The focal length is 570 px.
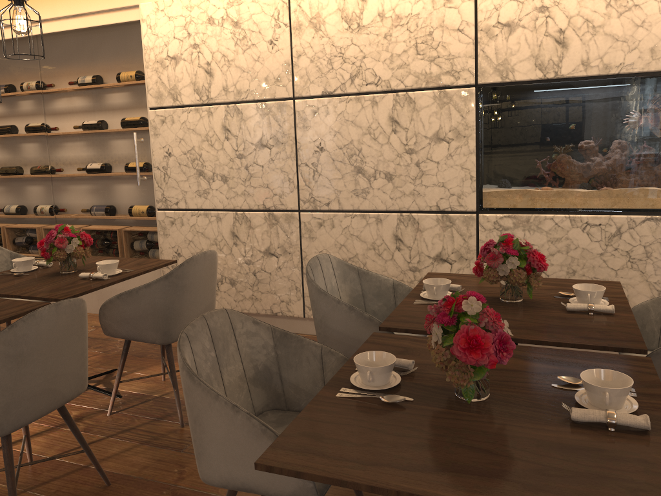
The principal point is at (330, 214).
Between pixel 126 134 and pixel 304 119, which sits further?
pixel 126 134

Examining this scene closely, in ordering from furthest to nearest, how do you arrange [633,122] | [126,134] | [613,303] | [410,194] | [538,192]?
1. [126,134]
2. [410,194]
3. [538,192]
4. [633,122]
5. [613,303]

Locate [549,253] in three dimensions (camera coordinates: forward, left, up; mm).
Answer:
(3500, -1342, -238)

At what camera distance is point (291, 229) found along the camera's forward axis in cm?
413

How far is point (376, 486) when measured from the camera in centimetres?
117

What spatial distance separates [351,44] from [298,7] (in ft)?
1.52

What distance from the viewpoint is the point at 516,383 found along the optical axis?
1620 mm

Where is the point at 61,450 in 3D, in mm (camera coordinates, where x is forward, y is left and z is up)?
(2737, 1288, -1129)

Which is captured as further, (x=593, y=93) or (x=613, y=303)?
(x=593, y=93)

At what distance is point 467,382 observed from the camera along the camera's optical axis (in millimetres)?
1434

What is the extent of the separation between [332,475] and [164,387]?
2443 mm

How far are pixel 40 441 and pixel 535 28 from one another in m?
3.49

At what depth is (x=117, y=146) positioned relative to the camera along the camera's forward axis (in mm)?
4661

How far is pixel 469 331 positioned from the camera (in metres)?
1.43

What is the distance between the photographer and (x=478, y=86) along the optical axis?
3537 mm

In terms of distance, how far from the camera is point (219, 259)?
439 cm

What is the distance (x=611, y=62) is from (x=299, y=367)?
2514mm

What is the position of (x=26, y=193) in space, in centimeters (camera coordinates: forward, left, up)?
(513, 272, 19)

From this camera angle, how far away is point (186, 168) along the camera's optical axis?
4389mm

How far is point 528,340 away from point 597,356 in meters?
0.23

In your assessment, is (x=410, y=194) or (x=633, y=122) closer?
(x=633, y=122)

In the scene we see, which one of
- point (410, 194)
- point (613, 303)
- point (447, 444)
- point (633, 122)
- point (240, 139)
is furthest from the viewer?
point (240, 139)

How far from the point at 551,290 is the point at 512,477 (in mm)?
1513
